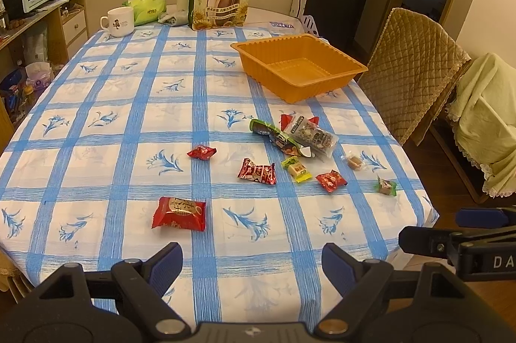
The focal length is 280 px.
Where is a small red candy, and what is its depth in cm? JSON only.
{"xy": [175, 211], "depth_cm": 32.5}
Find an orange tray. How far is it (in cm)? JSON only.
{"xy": [299, 67], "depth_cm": 69.0}
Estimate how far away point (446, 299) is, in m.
0.060
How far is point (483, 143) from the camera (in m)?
1.435
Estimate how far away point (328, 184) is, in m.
0.411
